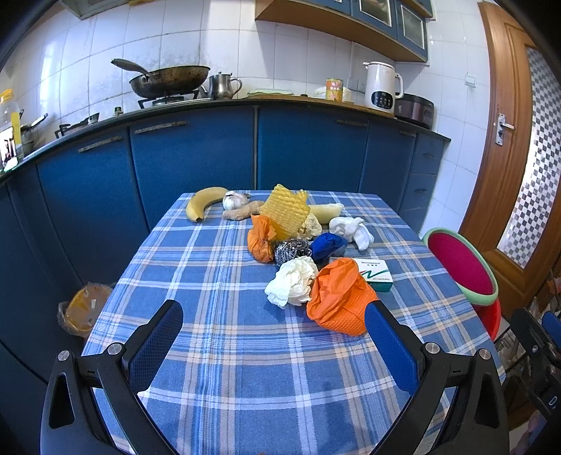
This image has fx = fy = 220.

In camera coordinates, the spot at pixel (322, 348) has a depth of 20.5 cm.
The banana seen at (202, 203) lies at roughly 44.4 cm from the camera.
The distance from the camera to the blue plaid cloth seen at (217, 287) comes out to 27.4 cm.
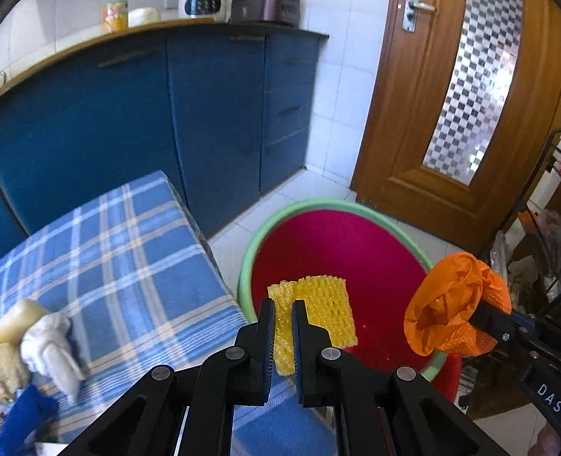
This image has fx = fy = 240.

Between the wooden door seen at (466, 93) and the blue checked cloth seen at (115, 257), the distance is 111.3 cm.
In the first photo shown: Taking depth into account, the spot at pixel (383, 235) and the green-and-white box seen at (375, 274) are 15.3 cm apart.
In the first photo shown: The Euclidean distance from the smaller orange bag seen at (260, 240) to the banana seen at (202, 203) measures 20.4 cm.
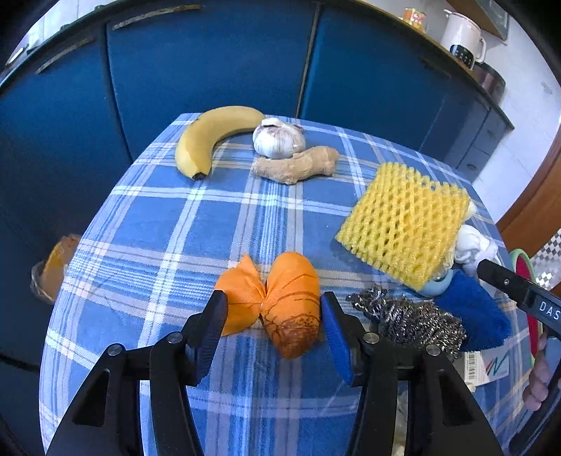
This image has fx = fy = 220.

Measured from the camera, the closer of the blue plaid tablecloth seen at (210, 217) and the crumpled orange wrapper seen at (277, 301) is the crumpled orange wrapper.
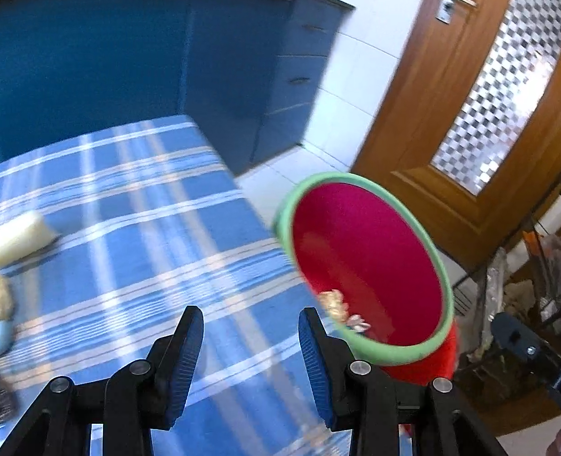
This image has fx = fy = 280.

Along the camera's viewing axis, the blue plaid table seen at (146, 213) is 23.1 cm out.
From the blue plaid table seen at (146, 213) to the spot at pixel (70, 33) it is 41.4 cm.
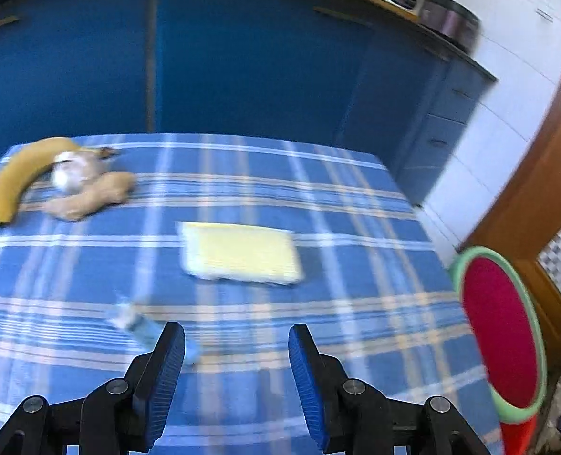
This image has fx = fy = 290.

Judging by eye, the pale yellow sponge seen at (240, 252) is 21.6 cm from the camera.
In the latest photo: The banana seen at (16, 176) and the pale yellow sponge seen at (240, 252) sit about 25.3 cm from each other.
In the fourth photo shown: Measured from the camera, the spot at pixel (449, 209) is 104.3 cm away.
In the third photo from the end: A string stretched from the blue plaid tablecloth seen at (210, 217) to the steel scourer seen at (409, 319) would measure 15.5 cm.
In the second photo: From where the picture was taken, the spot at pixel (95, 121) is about 36.8 cm away.
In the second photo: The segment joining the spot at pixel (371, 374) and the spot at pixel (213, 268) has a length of 17.5 cm.
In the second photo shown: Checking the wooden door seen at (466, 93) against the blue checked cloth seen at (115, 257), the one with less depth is the blue checked cloth.
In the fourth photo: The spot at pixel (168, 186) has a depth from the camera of 26.3 cm.
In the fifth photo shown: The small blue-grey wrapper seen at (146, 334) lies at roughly 17.1 cm from the camera.
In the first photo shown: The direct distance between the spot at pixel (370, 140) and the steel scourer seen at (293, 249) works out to 74.7 cm.
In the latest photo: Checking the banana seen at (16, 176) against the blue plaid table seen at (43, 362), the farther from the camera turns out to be the banana.
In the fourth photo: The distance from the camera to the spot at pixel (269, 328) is 19.4 cm.
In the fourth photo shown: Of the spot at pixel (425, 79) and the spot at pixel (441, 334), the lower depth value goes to the spot at pixel (441, 334).
